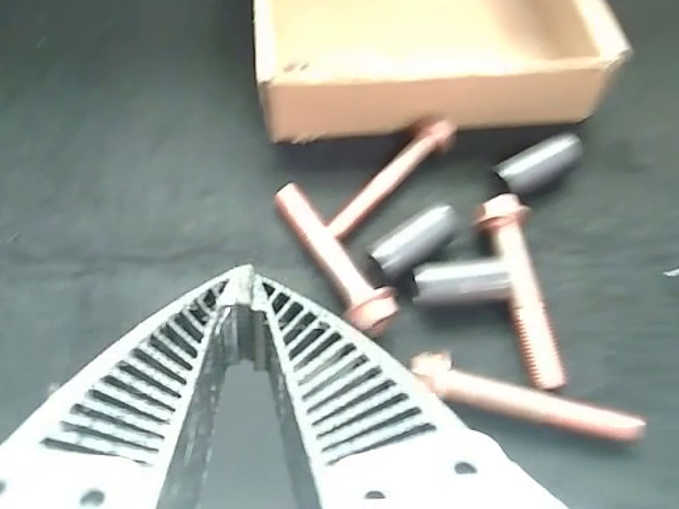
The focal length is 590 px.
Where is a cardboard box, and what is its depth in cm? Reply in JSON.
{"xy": [409, 3], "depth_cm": 32.6}
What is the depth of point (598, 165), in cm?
26.5
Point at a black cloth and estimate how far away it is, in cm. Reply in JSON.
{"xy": [86, 167], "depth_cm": 26.8}
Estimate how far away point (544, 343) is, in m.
0.21
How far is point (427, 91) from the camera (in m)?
0.25
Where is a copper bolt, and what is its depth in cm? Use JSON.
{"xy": [459, 387], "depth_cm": 20.5}
